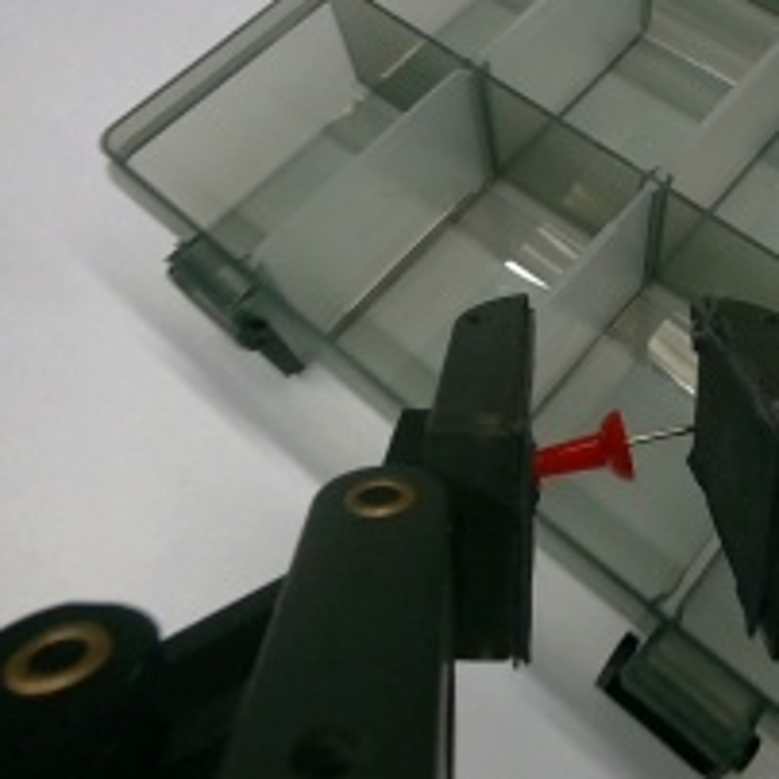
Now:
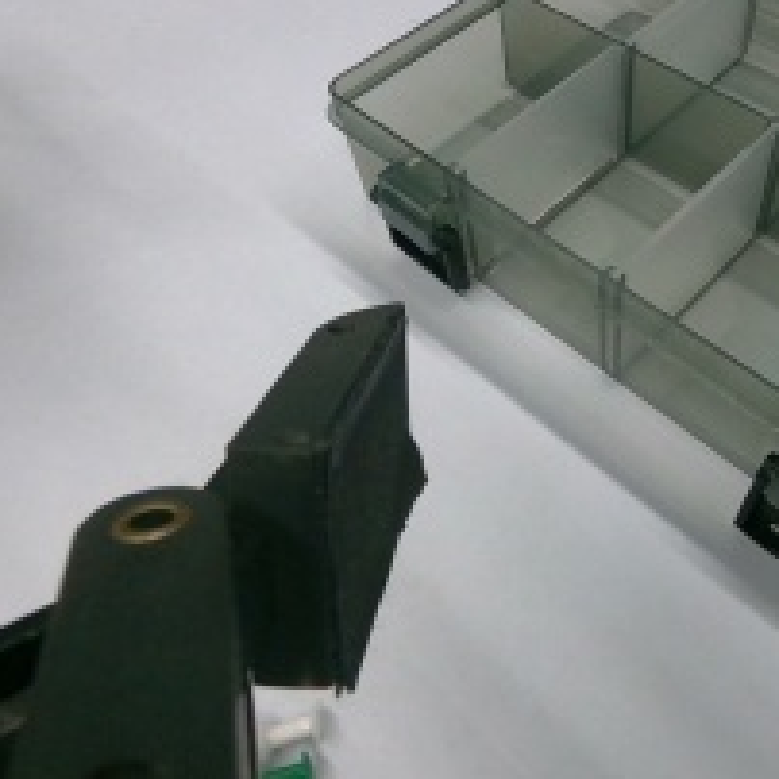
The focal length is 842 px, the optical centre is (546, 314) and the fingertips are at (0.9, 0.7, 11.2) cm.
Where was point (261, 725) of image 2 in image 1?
out of view
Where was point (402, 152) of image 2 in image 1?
[187, 232]
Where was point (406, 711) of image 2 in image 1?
out of view
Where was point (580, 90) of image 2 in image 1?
[414, 129]
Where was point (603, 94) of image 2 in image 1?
[454, 120]
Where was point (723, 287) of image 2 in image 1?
[604, 353]
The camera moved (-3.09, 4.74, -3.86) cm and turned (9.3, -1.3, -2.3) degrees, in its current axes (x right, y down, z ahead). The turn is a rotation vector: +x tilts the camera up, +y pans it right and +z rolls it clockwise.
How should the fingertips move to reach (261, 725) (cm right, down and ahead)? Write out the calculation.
Match in image 1: out of view, so can't triangulate
Depth ≈ 16.5 cm
Right of the camera = (x − centre x) × depth ÷ focal length = (261 − 546) × 16.5 ÷ 842 = -5.6 cm
Down from the camera = (y − centre y) × depth ÷ focal length = (725 − 314) × 16.5 ÷ 842 = 8.1 cm
Offset = (right, down, depth) − fingertips = (-5.6, 8.1, 16.5) − (0.9, 0.7, 11.2) = (-6.5, 7.4, 5.3) cm
Would the fingertips close on that exact spot? no
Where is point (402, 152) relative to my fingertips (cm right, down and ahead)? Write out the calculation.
Match in image 1: (187, 232)
Lens distortion: small
With the camera's turn undone = (187, 232) rotated by (-9.3, 1.3, 2.3) degrees = (212, 355)
Parallax in y = 355 − 152 = 203 px
Pixels from centre = 355 − 314 = 41 px
Depth = (focal length × move down − pixels from centre × move ahead) ÷ parallax = (842 × 4.74 − 41 × (-3.86)) ÷ 203 = (3991.08 − (-158.26)) ÷ 203 = 4149.34 ÷ 203 = 20.4 cm
Right of the camera = (x − centre x) × depth ÷ focal length = (402 − 546) × 20.4 ÷ 842 = -3.5 cm
Down from the camera = (y − centre y) × depth ÷ focal length = (152 − 314) × 20.4 ÷ 842 = -3.9 cm
Offset = (right, down, depth) − fingertips = (-3.5, -3.9, 20.4) − (0.9, 0.7, 11.2) = (-4.4, -4.6, 9.2) cm
Would the fingertips close on that exact spot? no
